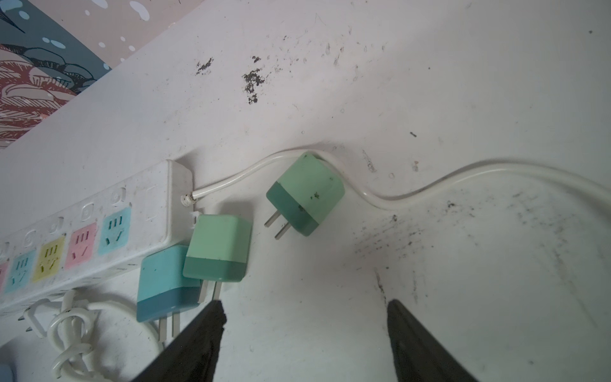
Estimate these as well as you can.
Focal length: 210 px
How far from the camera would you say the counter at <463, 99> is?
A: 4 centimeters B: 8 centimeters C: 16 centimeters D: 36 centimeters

C

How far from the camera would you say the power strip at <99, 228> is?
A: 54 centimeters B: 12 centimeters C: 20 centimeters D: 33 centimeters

C

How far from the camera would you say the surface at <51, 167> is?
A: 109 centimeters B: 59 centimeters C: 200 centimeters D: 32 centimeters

D

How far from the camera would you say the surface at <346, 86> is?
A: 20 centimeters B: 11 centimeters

A

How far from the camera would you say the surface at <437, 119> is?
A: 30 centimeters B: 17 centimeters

B

